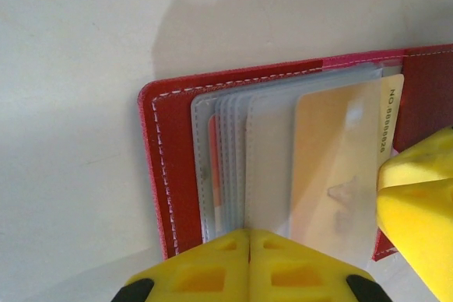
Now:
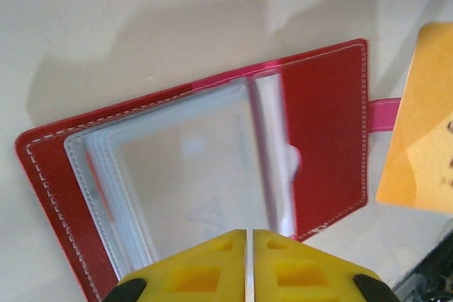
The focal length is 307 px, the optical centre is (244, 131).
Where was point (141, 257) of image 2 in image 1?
hidden
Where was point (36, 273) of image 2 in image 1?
[126, 251]
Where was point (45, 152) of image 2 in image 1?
[170, 110]
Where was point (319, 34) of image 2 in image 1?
[445, 28]
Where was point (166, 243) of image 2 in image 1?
hidden
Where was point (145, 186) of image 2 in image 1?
[263, 169]
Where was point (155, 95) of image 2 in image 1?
[286, 65]
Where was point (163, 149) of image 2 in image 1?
[291, 129]
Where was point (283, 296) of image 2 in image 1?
on the gripper
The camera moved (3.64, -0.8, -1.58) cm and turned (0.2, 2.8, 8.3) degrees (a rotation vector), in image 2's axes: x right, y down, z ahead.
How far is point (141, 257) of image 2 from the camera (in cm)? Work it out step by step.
In image 1: hidden, so can't triangulate
Estimated depth ≈ 11.0 cm
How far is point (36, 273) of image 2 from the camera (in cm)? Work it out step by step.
In image 1: (126, 251)
Lens distortion: small
Corrected for the turn = (126, 251) rotated by (-0.2, -2.8, -8.3) degrees = (128, 272)
Shift in x = 128 − 36 = 92 px
Pixels from centre = 128 − 244 = -116 px
Depth = (focal length × move right − pixels from centre × move ahead) / shift = (307 × 3.64 − (-116) × (-1.58)) / 92 = (1117.48 − 183.28) / 92 = 934.2 / 92 = 10.2 cm
